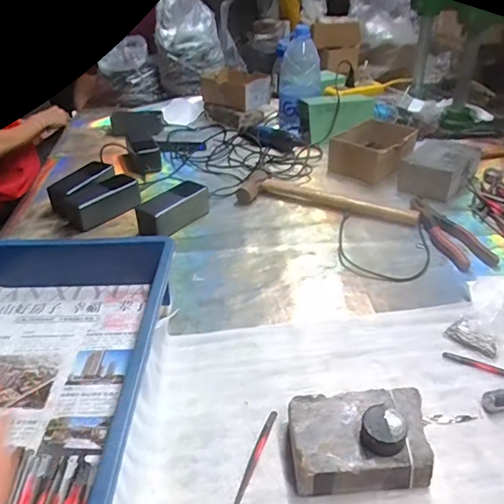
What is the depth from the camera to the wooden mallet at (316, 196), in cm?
82.6
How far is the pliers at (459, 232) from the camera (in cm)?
77.8
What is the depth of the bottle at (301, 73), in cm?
115.7
